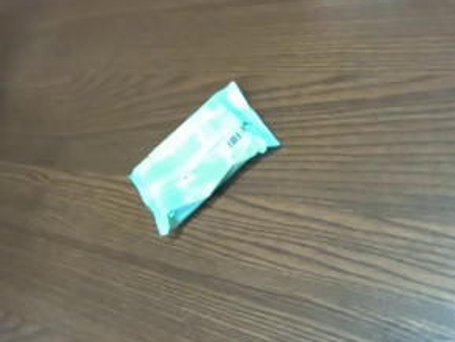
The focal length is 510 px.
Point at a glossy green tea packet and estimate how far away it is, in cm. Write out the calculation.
Position in the image: (222, 136)
Edges: (145, 201), (256, 112)
Apparent size = √((256 - 145)² + (201 - 112)²) = 142 px
Physical size ≈ 12.6 cm
Distance = focal length · physical size / apparent size = 510 · 12.6 / 142 = 45.3 cm
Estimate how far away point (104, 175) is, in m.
0.533
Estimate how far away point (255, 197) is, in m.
0.433
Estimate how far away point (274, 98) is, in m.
0.462
